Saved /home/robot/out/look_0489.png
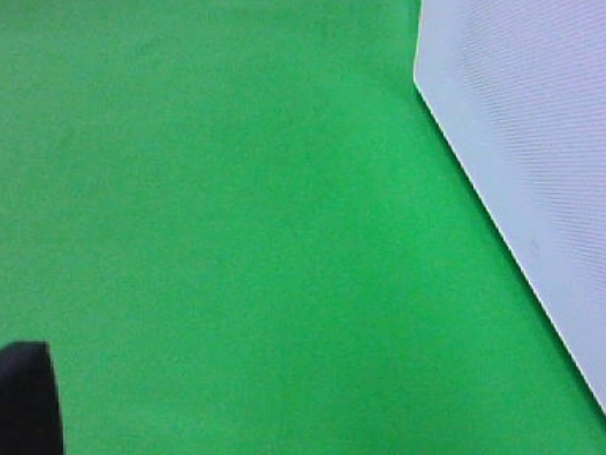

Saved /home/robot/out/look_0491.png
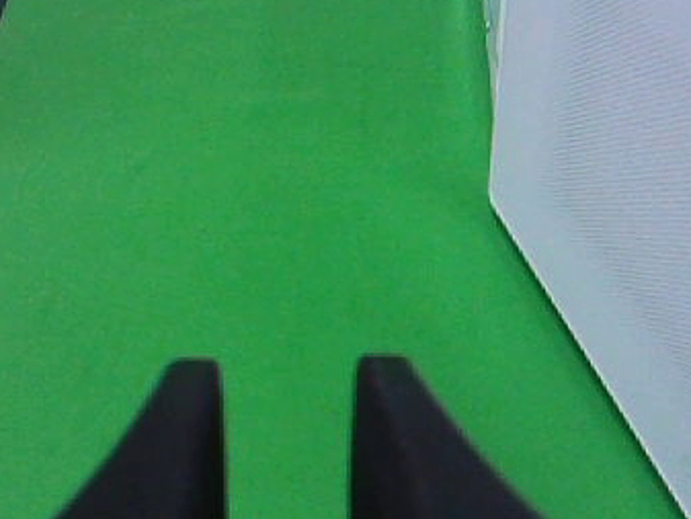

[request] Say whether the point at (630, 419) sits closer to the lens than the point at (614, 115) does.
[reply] no
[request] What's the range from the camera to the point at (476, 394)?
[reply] Looks like 47.4 centimetres.
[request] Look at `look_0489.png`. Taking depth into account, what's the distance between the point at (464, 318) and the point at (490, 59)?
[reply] Best guess: 14.4 centimetres.
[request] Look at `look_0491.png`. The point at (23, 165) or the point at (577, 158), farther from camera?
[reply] That would be the point at (23, 165).
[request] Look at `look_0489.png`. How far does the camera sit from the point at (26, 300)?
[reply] Estimated at 44.9 centimetres.
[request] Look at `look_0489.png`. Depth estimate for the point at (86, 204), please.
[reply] Around 49.2 centimetres.
